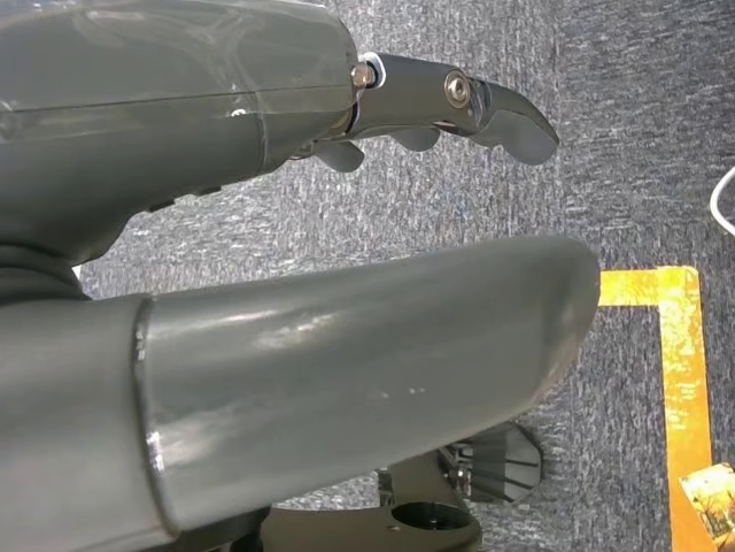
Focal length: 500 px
Along the camera's viewing axis, point 712,29 is 58.9 centimetres out.
The distance between the lens and point 602,495 is 57.6 centimetres.
Of the two, point 702,382 and point 589,94, the one nearest the camera is point 702,382.
A straight line from point 702,382 to point 606,62 would be 43.4 centimetres long.
In this image, the depth of point 674,92 is roughly 60.1 centimetres.
The camera sees point 606,62 at a depth of 65.2 centimetres.
distance from point 674,92 to point 589,94 is roughly 10.5 centimetres
